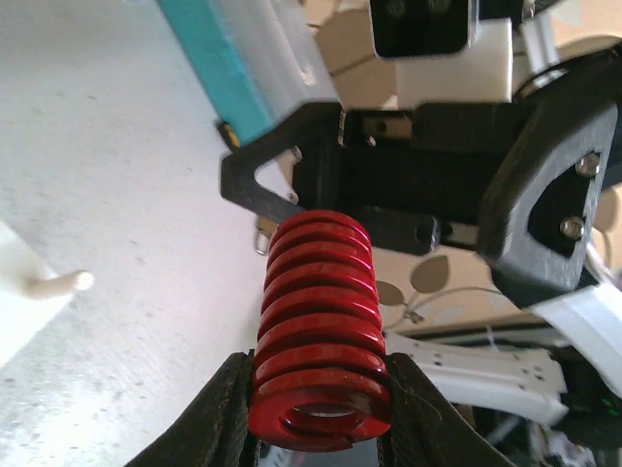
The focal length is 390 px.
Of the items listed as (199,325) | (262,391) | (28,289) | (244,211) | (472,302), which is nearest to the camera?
(262,391)

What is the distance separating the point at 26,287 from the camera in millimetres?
285

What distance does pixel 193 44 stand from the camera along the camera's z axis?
51.0 cm

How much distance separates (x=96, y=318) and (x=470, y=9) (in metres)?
0.35

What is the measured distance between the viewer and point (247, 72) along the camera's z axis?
0.50 m

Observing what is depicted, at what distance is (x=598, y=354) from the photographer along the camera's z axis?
0.34 meters

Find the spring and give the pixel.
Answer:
[319,313]

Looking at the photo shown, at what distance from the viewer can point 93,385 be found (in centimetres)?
32.1

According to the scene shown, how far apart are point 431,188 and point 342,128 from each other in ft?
0.14

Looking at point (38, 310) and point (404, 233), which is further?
point (38, 310)

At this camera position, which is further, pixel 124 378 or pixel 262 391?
pixel 124 378

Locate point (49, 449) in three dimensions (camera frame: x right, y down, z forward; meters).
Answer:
(-0.191, 0.158, 0.285)

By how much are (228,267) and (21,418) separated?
0.847 ft

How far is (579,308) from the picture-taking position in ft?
1.06

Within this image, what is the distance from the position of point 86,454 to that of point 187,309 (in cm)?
15.7

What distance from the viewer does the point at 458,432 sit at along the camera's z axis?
0.182 ft

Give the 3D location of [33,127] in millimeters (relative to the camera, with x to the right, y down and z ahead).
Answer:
(-234, -89, 331)

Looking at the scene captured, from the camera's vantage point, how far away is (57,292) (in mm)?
272
